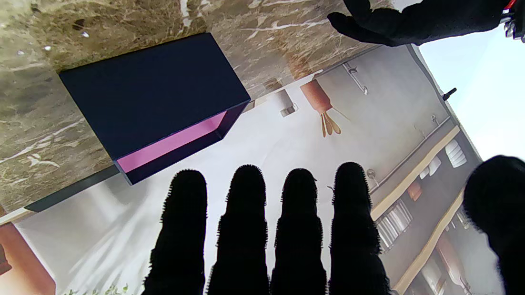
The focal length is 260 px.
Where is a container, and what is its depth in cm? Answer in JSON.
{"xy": [152, 91], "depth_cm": 20.9}
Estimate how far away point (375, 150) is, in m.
0.819
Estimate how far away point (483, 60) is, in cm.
94.0
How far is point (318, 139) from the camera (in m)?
0.747
